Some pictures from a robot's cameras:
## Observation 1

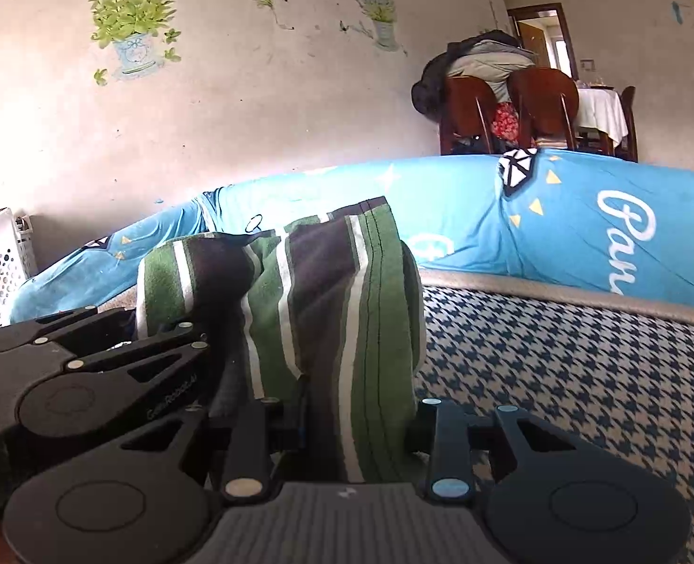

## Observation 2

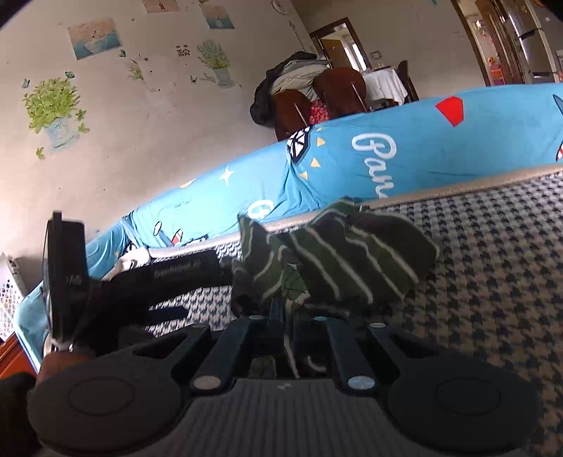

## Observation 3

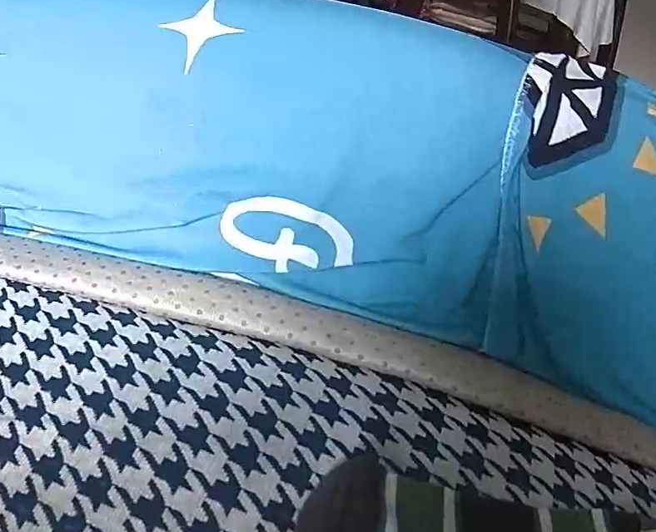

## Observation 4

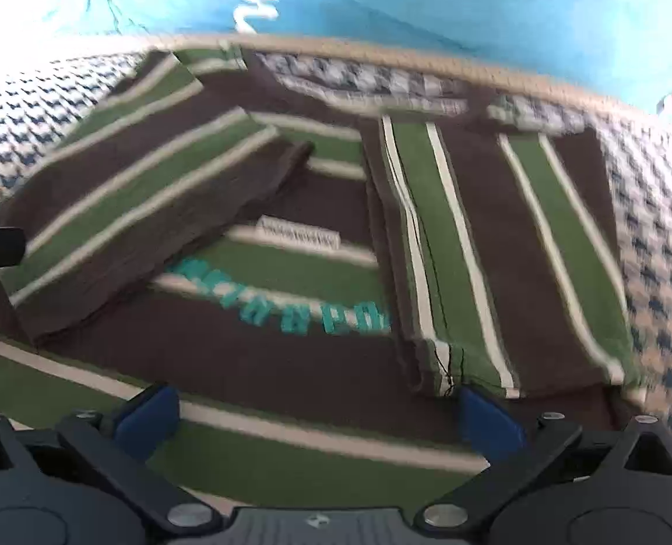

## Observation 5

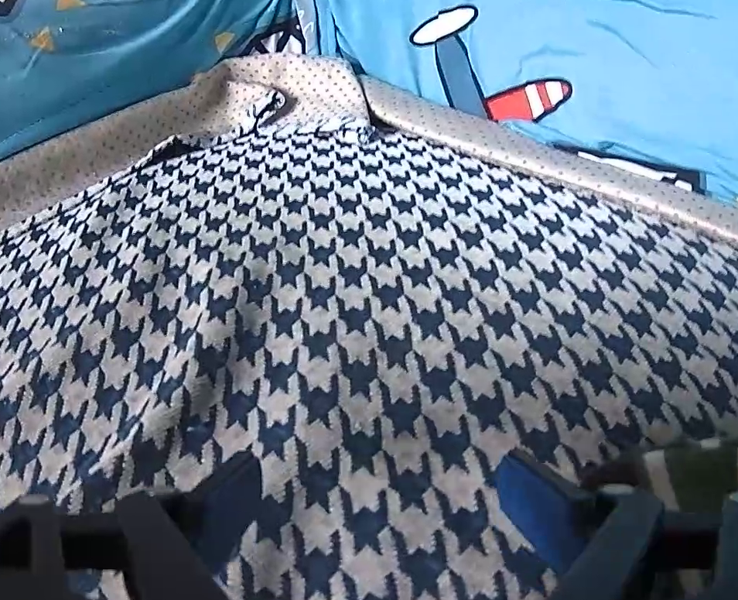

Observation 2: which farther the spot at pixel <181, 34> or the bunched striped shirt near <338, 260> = the spot at pixel <181, 34>
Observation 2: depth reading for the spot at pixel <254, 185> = 59.0 cm
